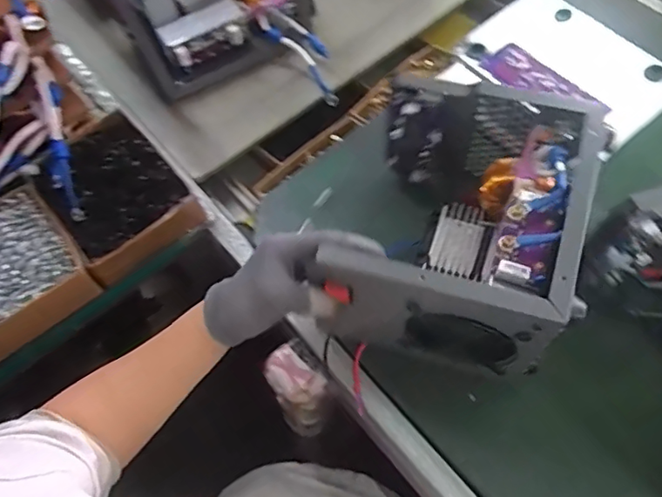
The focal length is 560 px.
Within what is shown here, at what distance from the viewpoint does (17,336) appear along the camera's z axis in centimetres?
55.1

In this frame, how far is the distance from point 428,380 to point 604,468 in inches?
6.31

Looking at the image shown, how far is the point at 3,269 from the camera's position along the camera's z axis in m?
0.568

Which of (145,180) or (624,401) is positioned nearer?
(624,401)

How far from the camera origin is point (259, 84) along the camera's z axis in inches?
28.35

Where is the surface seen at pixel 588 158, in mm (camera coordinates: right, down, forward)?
(204, -71, 445)

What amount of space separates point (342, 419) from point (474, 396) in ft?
0.892

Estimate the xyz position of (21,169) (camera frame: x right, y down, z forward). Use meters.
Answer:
(-0.339, -0.086, 0.611)

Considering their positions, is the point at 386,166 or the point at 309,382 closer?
the point at 309,382

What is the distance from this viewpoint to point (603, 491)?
1.538 ft

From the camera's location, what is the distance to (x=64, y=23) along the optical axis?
764 millimetres

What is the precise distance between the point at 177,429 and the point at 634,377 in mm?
492

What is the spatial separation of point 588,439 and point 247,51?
578mm

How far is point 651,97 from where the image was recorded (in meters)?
0.573

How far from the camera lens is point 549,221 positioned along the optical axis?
1.477 feet

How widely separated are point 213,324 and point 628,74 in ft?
1.633

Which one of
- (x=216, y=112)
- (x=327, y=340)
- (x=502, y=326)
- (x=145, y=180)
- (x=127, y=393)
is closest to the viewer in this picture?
(x=502, y=326)

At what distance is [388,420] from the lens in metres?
0.511

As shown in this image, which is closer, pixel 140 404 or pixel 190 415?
pixel 140 404

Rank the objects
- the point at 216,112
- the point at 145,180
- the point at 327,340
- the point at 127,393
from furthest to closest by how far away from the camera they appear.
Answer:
1. the point at 216,112
2. the point at 145,180
3. the point at 327,340
4. the point at 127,393

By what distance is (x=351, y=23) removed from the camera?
75.6 cm

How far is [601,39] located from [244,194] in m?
0.445

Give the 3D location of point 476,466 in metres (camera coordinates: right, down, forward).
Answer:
(0.128, 0.191, 0.494)
